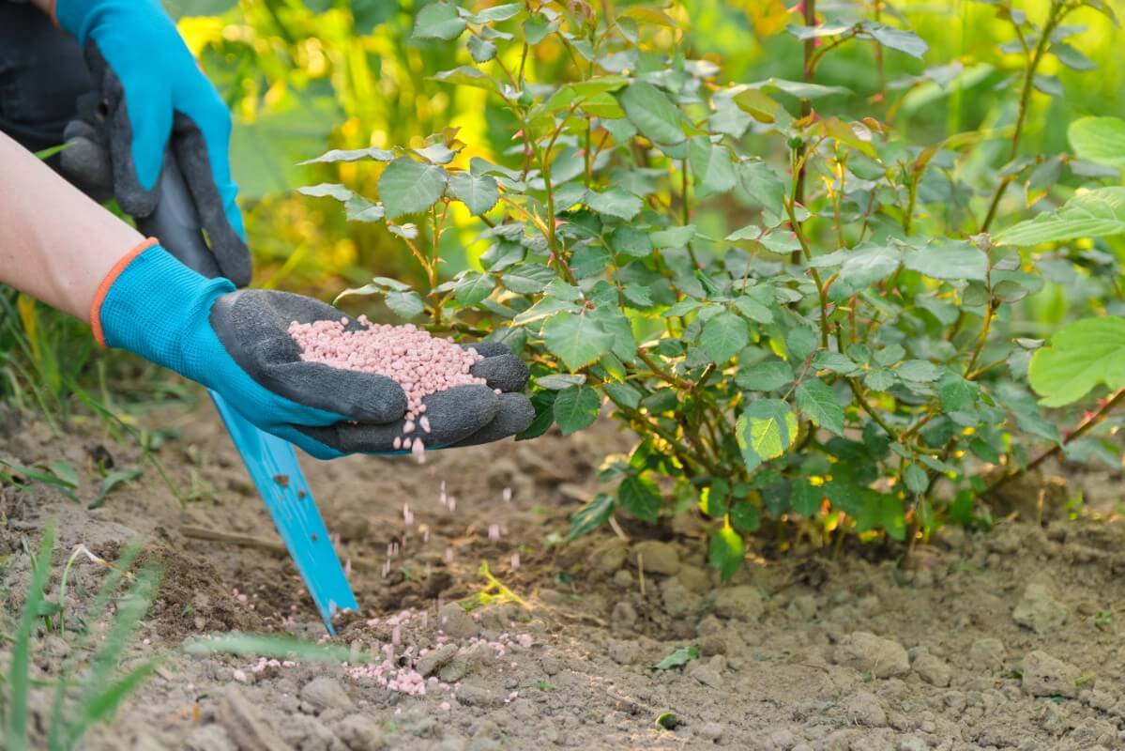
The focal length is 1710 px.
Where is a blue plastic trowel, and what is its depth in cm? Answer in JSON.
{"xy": [245, 435], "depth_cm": 99.8}
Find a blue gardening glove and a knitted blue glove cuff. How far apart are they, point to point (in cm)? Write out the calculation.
Blue gardening glove: pixel (276, 365), depth ≈ 85.5 cm
Knitted blue glove cuff: pixel (158, 310), depth ≈ 89.4 cm
Difference across the image ≈ 7.4 cm
Depth difference = 89.4 − 85.5 = 3.9 cm
Straight-line distance = √(difference across the image² + depth difference²) = √(7.4² + 3.9²) = 8.4 cm
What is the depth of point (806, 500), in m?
0.977
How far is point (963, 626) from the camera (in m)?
0.979
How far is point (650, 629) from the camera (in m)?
0.995
